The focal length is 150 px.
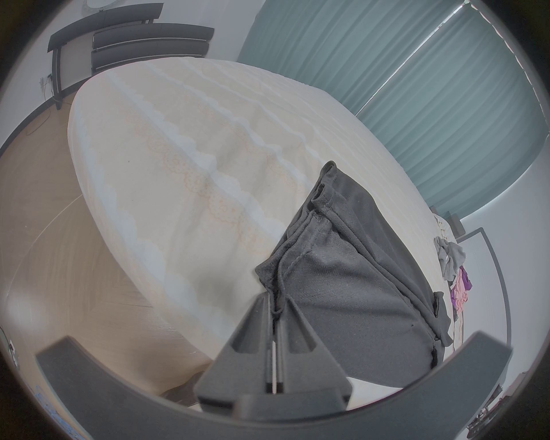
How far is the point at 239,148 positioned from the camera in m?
0.138

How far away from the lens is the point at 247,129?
6.27 inches

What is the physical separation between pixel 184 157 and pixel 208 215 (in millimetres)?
58

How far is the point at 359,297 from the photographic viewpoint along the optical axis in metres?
0.138

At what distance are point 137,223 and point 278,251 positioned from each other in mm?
99

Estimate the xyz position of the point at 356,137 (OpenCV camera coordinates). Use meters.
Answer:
(0.292, -0.294, 0.445)

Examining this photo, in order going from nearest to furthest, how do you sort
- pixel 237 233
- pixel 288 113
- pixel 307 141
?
1. pixel 237 233
2. pixel 307 141
3. pixel 288 113

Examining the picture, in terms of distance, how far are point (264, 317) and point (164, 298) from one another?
0.056 m

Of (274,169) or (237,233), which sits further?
(274,169)

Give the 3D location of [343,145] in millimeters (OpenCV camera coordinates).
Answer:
(164, -176, 309)

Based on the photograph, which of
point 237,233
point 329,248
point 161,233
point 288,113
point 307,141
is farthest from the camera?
point 288,113

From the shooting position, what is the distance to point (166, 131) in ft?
0.350

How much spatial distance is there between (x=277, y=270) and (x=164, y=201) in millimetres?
94

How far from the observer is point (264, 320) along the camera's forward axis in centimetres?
7.2

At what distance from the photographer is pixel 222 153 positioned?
0.411 feet

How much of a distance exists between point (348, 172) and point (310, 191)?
0.137m

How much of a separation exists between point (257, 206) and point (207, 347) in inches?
4.09

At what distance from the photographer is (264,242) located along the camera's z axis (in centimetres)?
10.7

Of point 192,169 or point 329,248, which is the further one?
point 329,248

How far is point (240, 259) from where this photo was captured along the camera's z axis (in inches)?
3.65

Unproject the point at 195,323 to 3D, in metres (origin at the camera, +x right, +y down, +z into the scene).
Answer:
(-0.043, 0.057, 0.066)

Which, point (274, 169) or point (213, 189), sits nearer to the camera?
point (213, 189)

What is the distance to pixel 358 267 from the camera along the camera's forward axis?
5.87 inches
